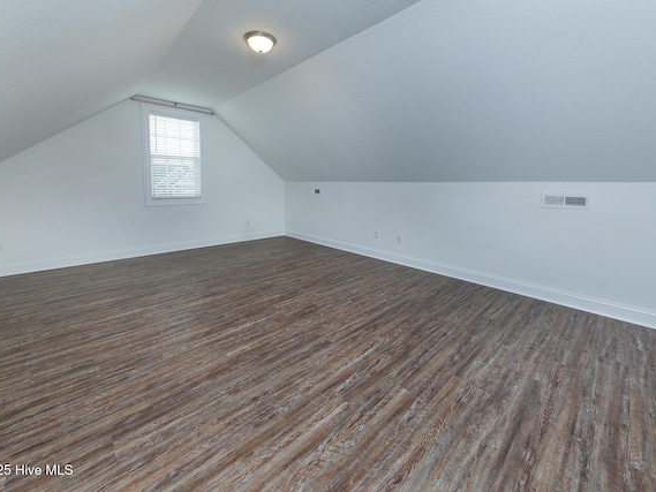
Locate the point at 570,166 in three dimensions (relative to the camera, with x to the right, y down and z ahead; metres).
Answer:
(2.28, -0.75, 2.91)

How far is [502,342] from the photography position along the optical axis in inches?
94.0

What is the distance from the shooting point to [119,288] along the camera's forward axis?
3549 mm

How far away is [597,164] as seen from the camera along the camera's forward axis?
9.00 ft

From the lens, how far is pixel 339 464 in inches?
53.3

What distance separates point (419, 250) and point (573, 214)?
183 centimetres

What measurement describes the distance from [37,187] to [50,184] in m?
0.13

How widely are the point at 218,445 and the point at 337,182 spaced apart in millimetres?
4620

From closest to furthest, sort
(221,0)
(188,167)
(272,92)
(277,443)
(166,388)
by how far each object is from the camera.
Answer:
(277,443), (166,388), (221,0), (272,92), (188,167)

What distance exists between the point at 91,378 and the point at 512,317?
3237 millimetres

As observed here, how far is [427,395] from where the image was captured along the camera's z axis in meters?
1.79

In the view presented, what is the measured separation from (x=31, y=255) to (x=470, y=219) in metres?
5.54

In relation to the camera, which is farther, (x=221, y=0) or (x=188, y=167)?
(x=188, y=167)

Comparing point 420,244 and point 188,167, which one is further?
point 188,167

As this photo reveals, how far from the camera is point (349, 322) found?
2730 mm

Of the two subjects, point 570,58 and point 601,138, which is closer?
point 570,58

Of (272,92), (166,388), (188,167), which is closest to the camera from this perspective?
(166,388)

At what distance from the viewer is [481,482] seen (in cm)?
127

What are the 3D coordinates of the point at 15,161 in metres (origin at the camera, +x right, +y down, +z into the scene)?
(-3.71, -1.00, 3.91)

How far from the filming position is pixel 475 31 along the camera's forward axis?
221cm

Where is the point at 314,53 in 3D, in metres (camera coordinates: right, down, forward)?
(-0.13, -1.91, 3.15)

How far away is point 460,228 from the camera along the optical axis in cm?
397

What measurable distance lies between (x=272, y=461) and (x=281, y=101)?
4018mm
